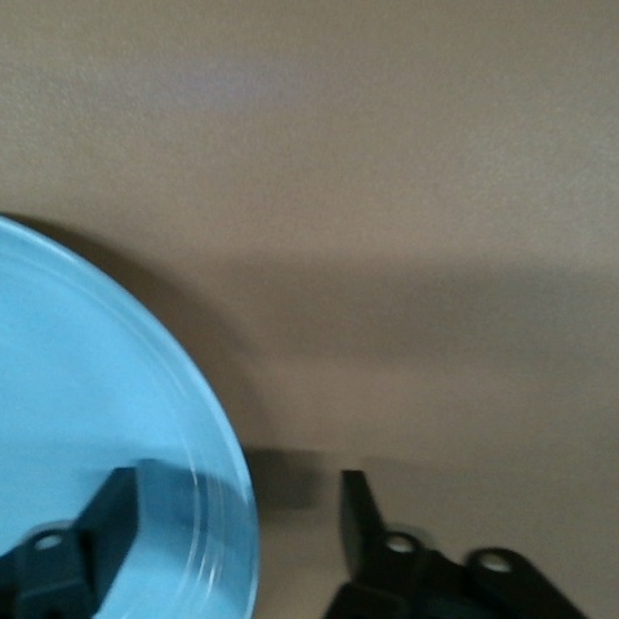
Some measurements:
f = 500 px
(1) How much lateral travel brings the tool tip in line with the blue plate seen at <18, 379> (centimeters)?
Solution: Just about 6.6 centimeters to the left.
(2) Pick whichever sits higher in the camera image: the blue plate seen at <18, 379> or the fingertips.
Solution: The blue plate seen at <18, 379> is higher in the camera image.
